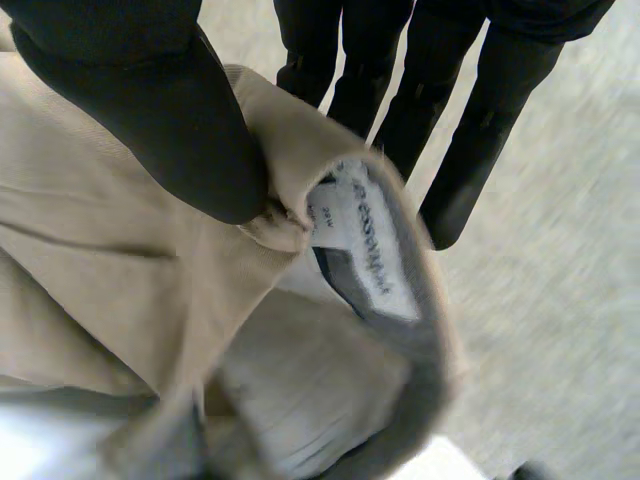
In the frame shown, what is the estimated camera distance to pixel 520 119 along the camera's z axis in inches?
23.72

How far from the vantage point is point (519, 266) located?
0.611m

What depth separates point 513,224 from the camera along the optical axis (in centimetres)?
61.1

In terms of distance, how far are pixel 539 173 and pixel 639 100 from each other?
15.8 centimetres

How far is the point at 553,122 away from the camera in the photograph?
58.8 centimetres

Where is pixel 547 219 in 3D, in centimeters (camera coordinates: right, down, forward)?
(35.1, -2.6, 59.5)

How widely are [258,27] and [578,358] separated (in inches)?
30.82

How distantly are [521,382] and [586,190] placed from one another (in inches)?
12.21

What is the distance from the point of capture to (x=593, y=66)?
568 millimetres

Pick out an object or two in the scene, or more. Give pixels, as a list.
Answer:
- white label (364,260)

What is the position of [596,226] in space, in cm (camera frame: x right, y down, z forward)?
(41.2, -1.5, 57.5)

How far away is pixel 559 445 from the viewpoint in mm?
601

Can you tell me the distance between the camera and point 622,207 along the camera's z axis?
56.3cm

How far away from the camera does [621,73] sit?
1.831 ft

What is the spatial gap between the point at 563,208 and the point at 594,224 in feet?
0.155
